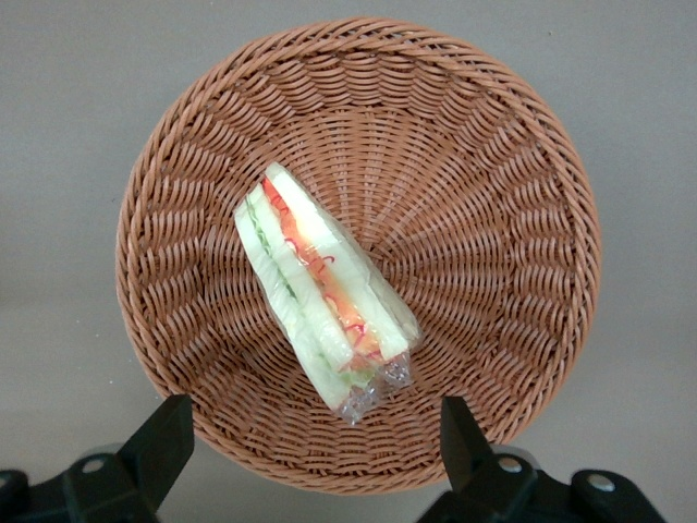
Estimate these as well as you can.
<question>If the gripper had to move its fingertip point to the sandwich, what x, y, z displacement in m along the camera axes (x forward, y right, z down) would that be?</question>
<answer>(0.044, -0.002, -0.039)</answer>
